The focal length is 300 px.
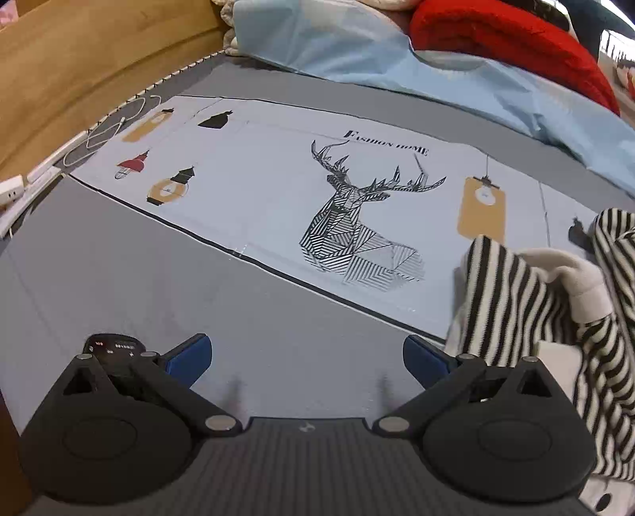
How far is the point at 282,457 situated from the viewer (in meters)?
0.05

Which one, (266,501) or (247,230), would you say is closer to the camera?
(266,501)

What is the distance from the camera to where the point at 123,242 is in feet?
1.02

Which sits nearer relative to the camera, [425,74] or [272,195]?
[272,195]

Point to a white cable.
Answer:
[115,127]

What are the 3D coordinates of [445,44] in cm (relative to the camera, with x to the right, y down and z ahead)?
(29.6, -48.4, 45.9)

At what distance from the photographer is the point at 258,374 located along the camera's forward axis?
0.723 ft

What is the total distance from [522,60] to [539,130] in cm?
16.4

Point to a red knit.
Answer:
(516, 43)

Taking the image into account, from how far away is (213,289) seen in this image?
0.881 ft

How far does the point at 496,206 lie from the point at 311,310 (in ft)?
0.87

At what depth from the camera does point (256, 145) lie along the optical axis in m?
0.41

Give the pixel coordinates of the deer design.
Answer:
[357,222]

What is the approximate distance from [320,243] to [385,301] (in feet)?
0.28

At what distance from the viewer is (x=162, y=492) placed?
3.6 cm

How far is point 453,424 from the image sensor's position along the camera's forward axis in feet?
0.18

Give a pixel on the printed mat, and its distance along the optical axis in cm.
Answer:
(258, 186), 34.8 cm

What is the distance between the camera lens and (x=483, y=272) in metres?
0.22

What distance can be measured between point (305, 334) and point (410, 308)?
0.307 ft

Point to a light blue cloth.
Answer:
(377, 51)

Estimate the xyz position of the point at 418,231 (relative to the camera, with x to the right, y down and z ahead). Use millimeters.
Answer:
(113, -36, 295)

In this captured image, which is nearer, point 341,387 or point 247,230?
point 341,387
